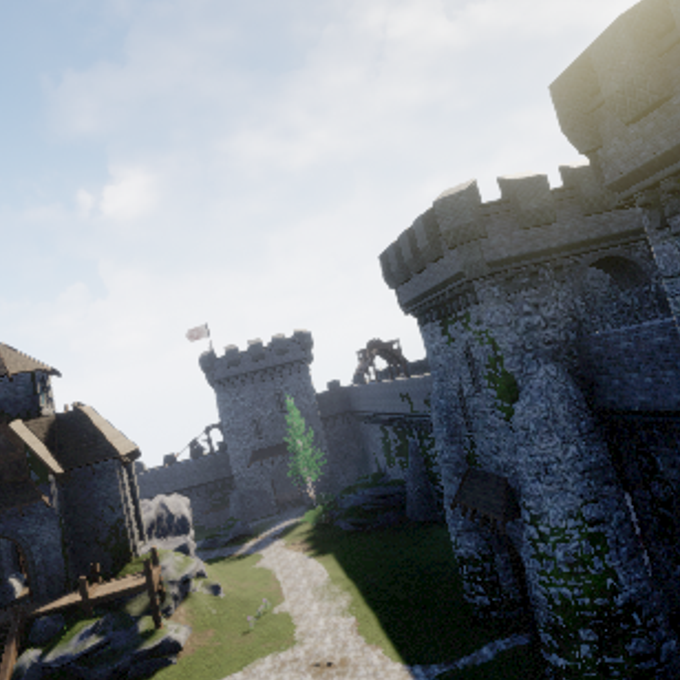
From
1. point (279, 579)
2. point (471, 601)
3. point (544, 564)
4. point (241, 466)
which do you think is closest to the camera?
point (544, 564)

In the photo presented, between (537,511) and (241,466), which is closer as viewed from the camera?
(537,511)

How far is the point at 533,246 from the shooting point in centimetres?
2543

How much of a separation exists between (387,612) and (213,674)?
841 centimetres

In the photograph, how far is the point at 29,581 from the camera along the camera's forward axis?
3730 cm

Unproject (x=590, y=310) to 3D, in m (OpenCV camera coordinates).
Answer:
(12.18, -1.61, 34.27)

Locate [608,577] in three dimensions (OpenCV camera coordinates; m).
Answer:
(8.66, 7.47, 23.82)

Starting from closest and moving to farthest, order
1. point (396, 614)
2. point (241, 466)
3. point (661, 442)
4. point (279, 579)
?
point (661, 442), point (396, 614), point (279, 579), point (241, 466)

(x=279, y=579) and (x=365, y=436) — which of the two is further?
(x=365, y=436)

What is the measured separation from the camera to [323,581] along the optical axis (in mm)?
43768

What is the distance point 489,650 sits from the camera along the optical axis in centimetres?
2920

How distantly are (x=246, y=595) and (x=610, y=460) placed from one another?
26.4 metres

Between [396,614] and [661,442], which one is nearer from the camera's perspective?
[661,442]

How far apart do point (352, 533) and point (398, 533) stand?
4.92m

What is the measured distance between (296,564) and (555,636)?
26917 mm

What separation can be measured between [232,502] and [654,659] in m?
53.8

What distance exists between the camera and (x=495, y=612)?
31.8 metres

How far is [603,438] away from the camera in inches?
1012

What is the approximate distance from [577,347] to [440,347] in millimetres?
7756

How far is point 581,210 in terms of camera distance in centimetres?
2578

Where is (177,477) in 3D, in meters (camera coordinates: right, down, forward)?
(-16.80, 13.83, 75.84)

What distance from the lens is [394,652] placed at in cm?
3092

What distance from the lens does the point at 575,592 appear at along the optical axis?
24024 millimetres
